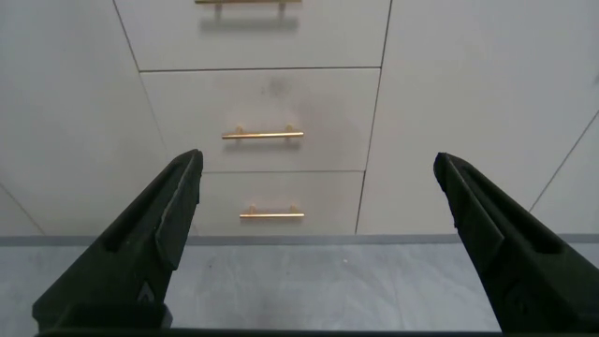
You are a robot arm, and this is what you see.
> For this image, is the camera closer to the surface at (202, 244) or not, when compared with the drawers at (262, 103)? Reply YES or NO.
NO
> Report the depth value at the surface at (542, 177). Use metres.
About 0.666 m from the camera.
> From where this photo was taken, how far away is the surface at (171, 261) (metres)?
Around 0.098 m.
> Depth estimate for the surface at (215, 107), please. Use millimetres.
About 552 mm.
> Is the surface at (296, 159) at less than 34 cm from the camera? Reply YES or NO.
NO
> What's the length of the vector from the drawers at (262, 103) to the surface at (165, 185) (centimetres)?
Around 45.6 cm.
